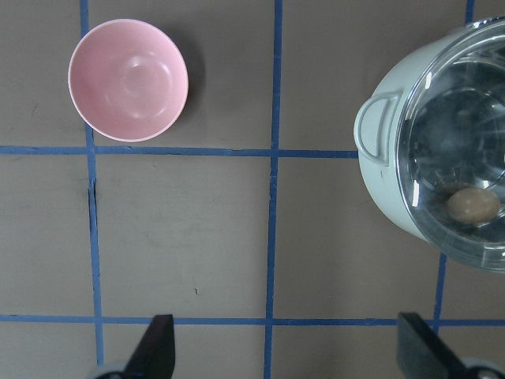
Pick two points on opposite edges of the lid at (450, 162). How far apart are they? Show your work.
Actual size ≈ 20.2 cm
Edges: (450, 46), (450, 255)
Apparent size = 255 - 46 = 209 px
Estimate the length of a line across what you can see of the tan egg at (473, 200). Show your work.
Actual size ≈ 4.3 cm
Edges: (473, 187), (473, 223)
Apparent size = 223 - 187 = 36 px
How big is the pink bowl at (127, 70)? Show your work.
Actual size ≈ 13.4 cm
Edges: (127, 20), (127, 141)
Apparent size = 141 - 20 = 121 px
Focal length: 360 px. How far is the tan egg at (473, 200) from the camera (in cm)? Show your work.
Distance from the camera = focal length × actual size / apparent size = 360 × 4.3 / 36 = 43.0 cm
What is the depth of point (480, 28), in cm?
33.6
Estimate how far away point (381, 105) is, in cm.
37.8
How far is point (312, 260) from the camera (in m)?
0.51
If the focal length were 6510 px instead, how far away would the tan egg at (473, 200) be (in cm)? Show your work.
Distance from the camera = focal length × actual size / apparent size = 6510 × 4.3 / 36 = 777.6 cm
